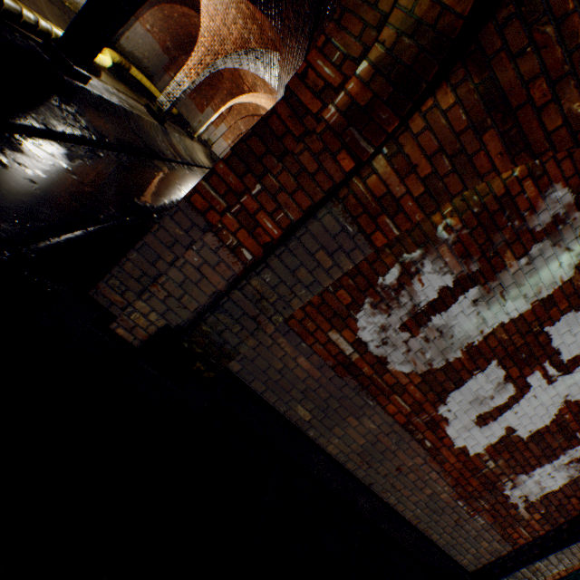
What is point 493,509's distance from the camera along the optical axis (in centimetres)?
346

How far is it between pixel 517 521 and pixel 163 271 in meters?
5.00

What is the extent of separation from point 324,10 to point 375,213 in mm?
5436

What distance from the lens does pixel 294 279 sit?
2078 mm

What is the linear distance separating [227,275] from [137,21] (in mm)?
18087

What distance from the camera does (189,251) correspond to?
2.05 m

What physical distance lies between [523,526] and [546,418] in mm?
1773

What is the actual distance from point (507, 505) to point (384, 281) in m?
3.39

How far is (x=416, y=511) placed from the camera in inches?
133

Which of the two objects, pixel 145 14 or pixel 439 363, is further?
pixel 145 14

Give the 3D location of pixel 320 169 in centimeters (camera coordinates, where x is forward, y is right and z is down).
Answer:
(192, 20, -80)

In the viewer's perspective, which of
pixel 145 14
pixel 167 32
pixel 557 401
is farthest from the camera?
pixel 167 32

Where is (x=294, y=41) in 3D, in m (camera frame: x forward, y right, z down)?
(6.88, 0.10, -5.90)

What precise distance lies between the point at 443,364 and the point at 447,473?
4.79 feet

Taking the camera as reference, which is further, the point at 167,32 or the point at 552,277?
the point at 167,32

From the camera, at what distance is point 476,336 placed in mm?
2580

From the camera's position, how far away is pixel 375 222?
6.39ft

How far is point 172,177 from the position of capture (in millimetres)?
9062

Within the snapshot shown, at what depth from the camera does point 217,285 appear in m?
2.15

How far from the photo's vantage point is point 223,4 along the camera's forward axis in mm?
8719

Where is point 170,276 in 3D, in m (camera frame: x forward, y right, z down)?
(2.11, -0.87, -0.10)

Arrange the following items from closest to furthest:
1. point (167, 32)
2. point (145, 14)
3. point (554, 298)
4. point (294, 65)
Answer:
point (554, 298)
point (294, 65)
point (145, 14)
point (167, 32)

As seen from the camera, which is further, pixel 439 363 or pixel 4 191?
pixel 4 191
